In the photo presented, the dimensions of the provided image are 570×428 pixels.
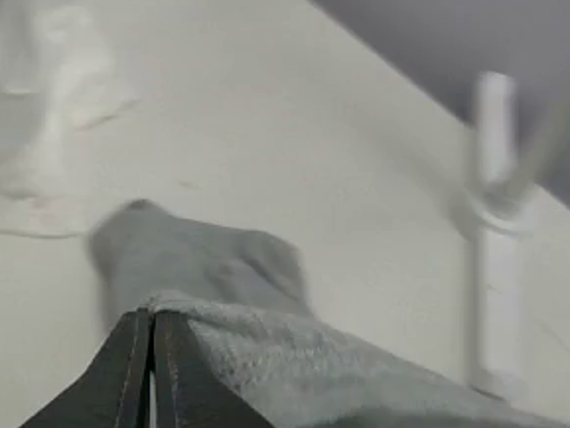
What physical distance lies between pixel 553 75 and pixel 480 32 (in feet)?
0.279

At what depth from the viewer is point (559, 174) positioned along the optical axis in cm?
82.1

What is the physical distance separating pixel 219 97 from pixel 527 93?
0.310m

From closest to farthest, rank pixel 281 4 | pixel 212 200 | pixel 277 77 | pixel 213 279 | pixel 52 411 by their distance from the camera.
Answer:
pixel 52 411 → pixel 213 279 → pixel 212 200 → pixel 277 77 → pixel 281 4

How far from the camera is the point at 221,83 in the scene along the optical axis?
29.08 inches

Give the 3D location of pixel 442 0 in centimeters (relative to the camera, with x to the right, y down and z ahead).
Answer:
(15.8, -21.8, 83.3)

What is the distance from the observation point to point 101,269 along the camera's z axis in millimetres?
565

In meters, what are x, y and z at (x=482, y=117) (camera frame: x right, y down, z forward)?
(0.186, -0.092, 0.786)

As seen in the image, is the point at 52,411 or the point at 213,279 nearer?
the point at 52,411

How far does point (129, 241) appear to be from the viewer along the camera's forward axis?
0.571 m

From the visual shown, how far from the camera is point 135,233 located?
1.878ft

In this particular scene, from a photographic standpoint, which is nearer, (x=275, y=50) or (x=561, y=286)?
(x=561, y=286)

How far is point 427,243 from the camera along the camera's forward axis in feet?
2.230

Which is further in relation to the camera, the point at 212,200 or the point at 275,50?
the point at 275,50

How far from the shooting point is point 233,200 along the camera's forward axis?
2.123 feet

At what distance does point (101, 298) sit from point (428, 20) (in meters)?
0.491

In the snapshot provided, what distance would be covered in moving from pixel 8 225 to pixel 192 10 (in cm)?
34.0

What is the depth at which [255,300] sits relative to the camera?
1.924 ft

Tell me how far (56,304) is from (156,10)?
370mm

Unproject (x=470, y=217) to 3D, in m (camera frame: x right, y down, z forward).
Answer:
(0.155, 0.004, 0.695)

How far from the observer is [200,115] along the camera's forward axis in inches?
27.65

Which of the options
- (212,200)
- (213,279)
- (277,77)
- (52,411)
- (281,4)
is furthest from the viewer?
(281,4)

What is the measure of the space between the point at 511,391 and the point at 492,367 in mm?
21
